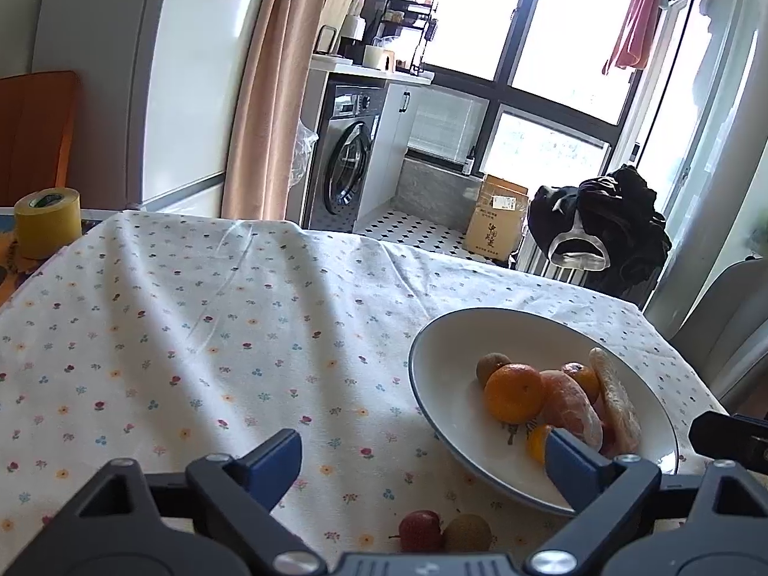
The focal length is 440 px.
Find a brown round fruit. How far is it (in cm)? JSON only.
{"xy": [467, 532], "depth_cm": 20.7}
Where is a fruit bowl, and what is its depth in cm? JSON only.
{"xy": [451, 343], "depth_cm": 33.3}
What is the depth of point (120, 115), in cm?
68.3
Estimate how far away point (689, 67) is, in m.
1.55
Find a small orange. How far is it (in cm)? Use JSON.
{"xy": [513, 393], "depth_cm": 29.2}
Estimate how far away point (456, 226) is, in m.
2.84
